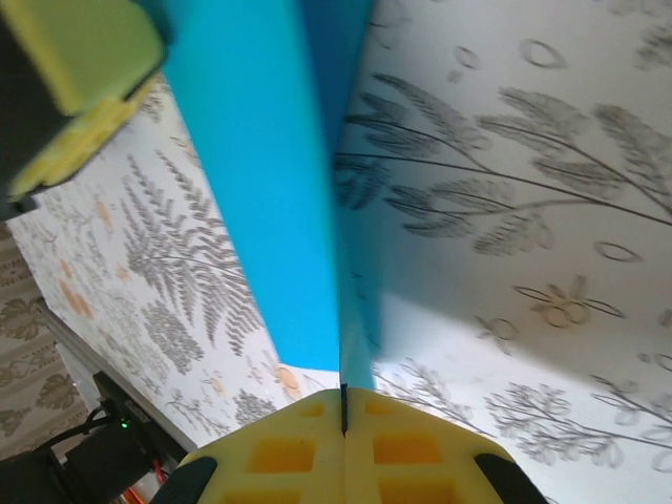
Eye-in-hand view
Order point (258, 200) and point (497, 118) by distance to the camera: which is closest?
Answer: point (497, 118)
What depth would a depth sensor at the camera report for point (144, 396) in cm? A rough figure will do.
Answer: 38
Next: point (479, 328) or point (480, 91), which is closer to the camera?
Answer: point (480, 91)
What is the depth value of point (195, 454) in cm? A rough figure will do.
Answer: 6
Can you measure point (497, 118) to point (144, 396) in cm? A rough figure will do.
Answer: 40
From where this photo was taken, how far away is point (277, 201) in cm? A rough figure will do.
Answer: 11
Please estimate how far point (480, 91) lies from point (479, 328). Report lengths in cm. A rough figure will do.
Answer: 5
